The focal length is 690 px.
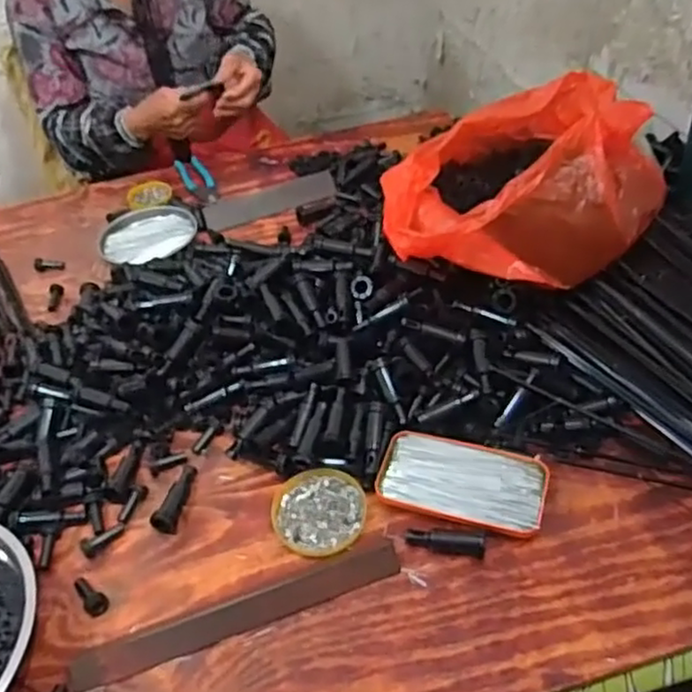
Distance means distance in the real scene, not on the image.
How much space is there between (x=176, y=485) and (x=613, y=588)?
1.269 feet

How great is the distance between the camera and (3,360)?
0.81m

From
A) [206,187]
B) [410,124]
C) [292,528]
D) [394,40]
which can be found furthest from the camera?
[394,40]

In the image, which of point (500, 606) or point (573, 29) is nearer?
point (500, 606)

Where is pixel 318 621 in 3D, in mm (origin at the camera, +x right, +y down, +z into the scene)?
(-22, 222, 556)

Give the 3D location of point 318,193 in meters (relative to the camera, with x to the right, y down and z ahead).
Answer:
(-0.040, -0.222, 1.008)

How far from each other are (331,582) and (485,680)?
0.460 ft

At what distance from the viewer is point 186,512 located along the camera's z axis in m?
0.65

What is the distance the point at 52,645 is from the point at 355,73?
5.794 feet

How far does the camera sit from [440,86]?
1917mm

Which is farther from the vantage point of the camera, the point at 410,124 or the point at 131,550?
the point at 410,124

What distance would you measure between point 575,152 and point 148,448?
1.733 ft

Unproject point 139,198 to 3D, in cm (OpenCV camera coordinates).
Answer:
(-31.6, -22.6, 105.9)

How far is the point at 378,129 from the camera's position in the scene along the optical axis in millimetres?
1189

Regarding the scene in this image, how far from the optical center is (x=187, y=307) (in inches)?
29.71

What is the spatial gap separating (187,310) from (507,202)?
13.93 inches

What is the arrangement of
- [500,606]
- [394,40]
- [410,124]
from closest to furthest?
[500,606] → [410,124] → [394,40]

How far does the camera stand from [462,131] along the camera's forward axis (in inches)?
31.93

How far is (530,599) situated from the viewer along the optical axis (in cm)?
54.9

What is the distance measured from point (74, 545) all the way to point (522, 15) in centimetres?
121.9

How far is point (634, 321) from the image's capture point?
712 millimetres

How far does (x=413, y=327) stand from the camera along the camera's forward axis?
70.3 centimetres

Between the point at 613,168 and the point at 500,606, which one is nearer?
the point at 500,606
